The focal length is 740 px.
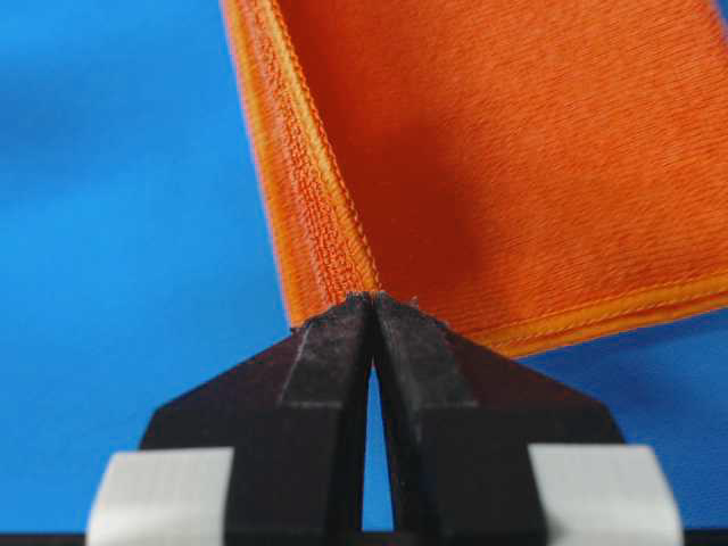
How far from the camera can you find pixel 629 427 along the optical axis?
0.20 metres

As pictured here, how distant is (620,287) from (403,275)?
0.186 ft

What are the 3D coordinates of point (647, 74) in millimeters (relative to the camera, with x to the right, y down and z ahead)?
(79, -57, 203)

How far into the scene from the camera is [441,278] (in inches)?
7.86

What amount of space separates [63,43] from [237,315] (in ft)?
0.43

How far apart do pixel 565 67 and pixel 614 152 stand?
0.03m

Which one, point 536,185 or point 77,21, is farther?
point 77,21

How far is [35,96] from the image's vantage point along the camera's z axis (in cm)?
27.9

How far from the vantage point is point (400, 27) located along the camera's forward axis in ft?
0.74

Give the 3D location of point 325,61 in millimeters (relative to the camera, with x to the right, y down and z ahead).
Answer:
(-10, -68, 228)

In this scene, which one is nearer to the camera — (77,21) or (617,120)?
(617,120)

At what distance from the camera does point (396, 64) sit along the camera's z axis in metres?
0.22

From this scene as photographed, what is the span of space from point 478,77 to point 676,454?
117mm

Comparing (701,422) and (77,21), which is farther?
(77,21)

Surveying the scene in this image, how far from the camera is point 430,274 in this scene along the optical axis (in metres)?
0.20

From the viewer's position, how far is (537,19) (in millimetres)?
215

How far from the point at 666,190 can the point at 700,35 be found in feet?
0.14

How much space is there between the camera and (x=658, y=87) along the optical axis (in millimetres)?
201

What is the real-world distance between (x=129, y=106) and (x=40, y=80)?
0.04 m

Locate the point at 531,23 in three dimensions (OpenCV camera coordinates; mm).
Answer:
(50, -76, 216)

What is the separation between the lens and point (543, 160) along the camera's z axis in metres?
0.20
